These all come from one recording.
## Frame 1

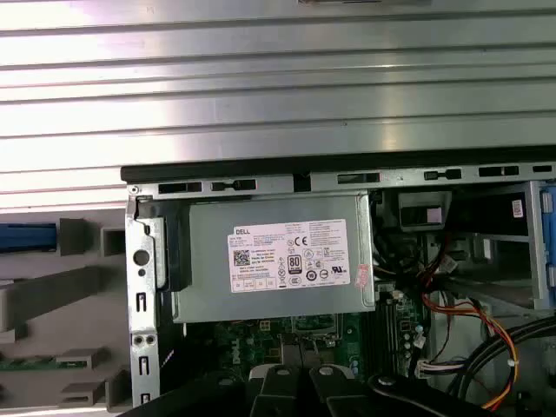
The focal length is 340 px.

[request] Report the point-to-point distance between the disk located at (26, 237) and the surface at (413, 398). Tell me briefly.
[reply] Close to 324 mm.
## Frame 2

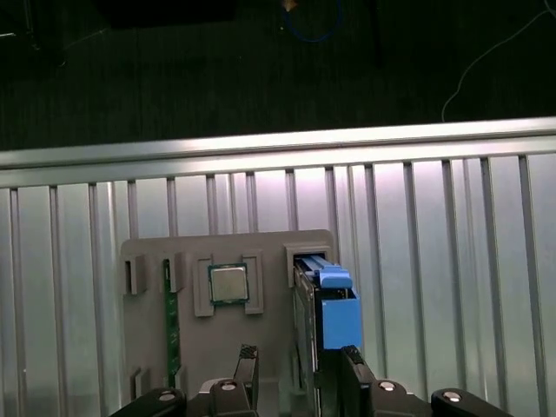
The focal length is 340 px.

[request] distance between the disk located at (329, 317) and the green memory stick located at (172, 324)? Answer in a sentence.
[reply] It's about 187 mm.
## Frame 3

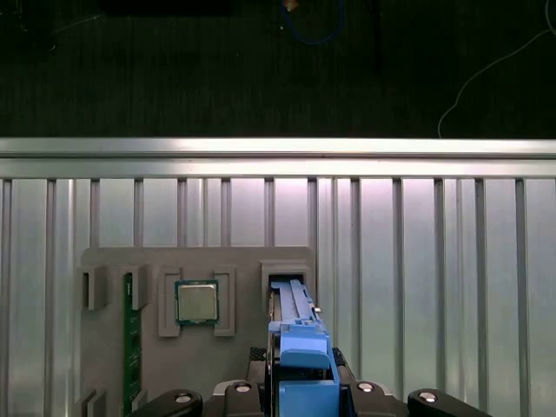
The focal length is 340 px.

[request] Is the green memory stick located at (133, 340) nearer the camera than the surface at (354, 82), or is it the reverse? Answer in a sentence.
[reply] That would be the green memory stick located at (133, 340).
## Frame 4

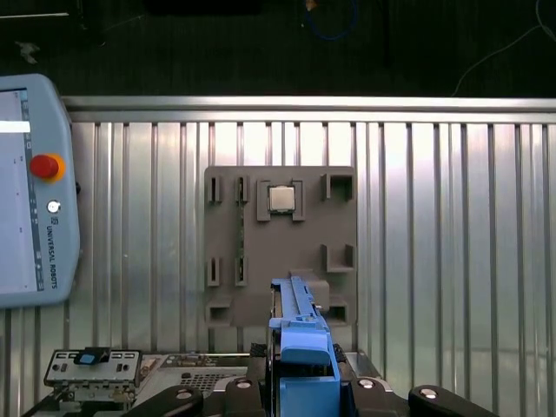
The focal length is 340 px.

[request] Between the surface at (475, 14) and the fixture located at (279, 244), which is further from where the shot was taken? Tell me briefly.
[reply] Farther: the surface at (475, 14)
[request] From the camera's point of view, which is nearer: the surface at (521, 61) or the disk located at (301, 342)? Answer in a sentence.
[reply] I'd say the disk located at (301, 342).
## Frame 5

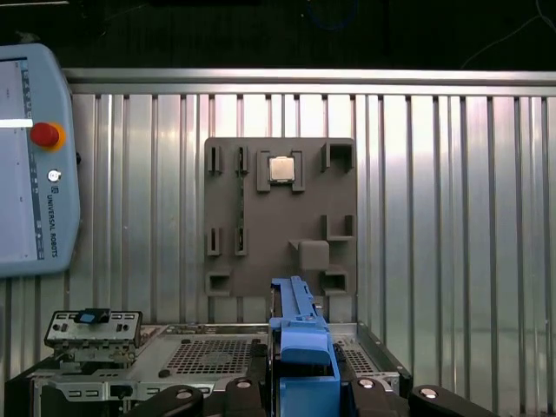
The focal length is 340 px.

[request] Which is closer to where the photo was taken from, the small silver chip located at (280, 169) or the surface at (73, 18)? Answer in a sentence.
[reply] It's the small silver chip located at (280, 169).
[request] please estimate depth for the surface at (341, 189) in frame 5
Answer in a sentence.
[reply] It's roughly 471 mm from the lens.
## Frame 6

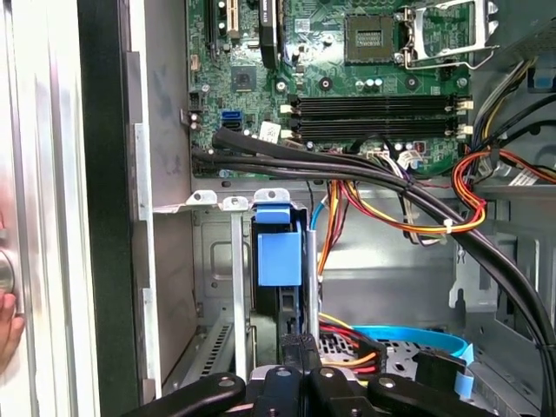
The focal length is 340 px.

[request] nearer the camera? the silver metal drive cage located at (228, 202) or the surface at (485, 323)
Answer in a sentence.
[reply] The nearer one is the silver metal drive cage located at (228, 202).
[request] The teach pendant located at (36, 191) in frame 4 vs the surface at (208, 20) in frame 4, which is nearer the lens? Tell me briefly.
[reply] the teach pendant located at (36, 191) in frame 4
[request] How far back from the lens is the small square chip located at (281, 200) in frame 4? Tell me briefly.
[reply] Close to 456 mm.
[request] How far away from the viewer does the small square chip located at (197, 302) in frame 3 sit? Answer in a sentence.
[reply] That's 289 mm.
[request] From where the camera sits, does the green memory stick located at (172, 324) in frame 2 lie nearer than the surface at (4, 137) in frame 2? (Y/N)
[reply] Y
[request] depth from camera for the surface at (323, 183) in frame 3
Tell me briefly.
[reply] Maybe 318 mm.
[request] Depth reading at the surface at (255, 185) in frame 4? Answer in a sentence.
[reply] The depth is 465 mm.
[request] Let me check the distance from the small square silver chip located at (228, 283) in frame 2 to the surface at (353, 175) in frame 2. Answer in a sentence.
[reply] That's roughly 161 mm.
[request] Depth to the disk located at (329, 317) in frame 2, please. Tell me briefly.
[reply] Around 184 mm.
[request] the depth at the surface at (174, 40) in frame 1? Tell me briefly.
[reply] 382 mm, roughly.
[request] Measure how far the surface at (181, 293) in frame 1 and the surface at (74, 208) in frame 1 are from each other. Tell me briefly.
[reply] Looks like 233 mm.
